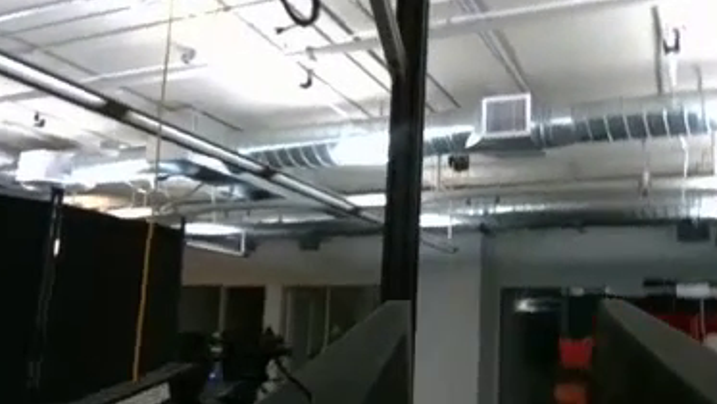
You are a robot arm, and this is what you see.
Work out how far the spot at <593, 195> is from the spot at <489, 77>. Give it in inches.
Somewhere around 70.0 inches.
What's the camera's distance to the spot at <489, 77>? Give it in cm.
I'd estimate 411.6 centimeters.
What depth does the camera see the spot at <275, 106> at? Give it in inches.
190.9 inches, roughly.
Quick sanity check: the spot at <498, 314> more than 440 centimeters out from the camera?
yes
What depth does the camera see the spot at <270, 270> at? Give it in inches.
Close to 232.7 inches.
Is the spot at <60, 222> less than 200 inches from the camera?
yes
